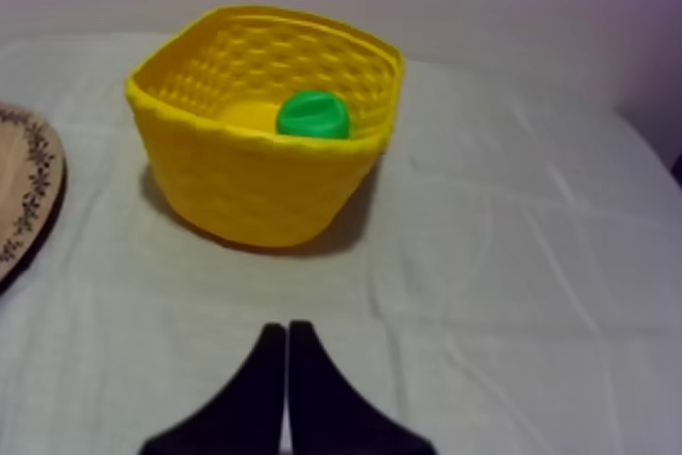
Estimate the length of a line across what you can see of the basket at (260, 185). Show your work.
Real span ≈ 16.1 cm
Edges: (129, 102), (384, 148)
Apparent span = sqrt((384 - 129)^2 + (148 - 102)^2) = 259 px
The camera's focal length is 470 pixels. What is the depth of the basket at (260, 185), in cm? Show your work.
Distance = focal length * real span / apparent span = 470 * 16.1 / 259 = 29.2 cm
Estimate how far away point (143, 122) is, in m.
0.280
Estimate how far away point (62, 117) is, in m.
0.418
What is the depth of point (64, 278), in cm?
29.2
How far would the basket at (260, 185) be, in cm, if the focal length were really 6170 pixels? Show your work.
Distance = focal length * real span / apparent span = 6170 * 16.1 / 259 = 383.5 cm
